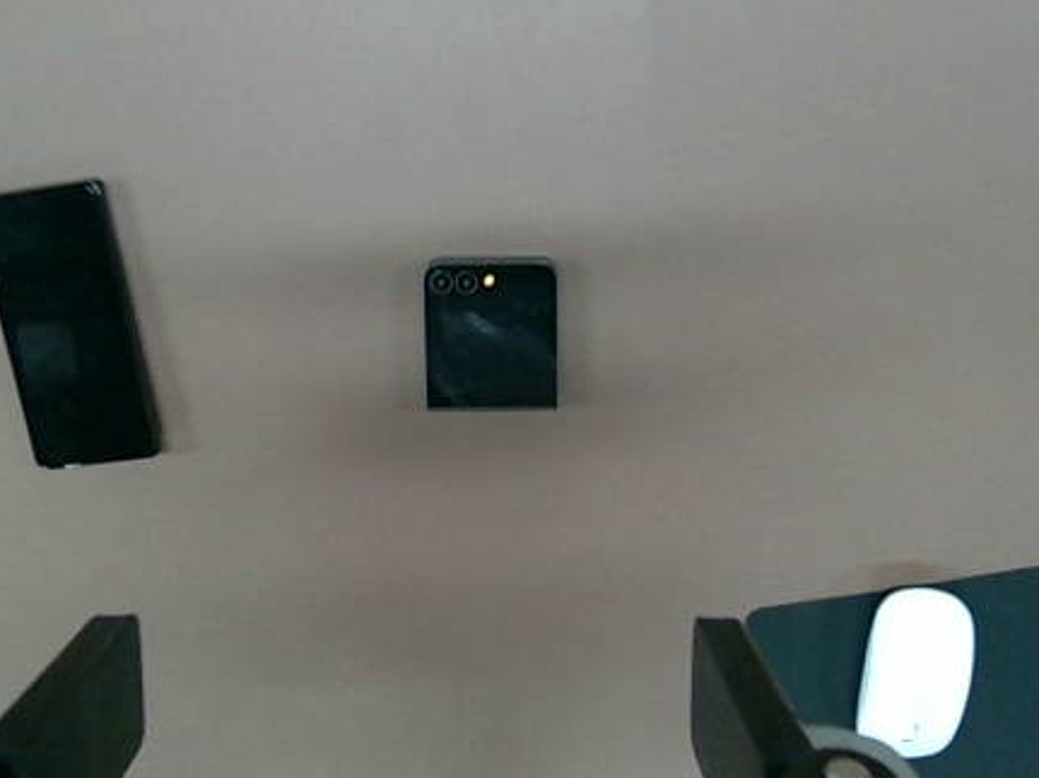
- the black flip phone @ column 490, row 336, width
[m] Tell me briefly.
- 0.071 m, roughly.
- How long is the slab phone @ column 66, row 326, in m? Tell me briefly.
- Roughly 0.156 m.
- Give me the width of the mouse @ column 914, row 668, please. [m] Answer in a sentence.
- My estimate is 0.064 m.
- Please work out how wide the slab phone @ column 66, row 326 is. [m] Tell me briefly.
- Just about 0.074 m.
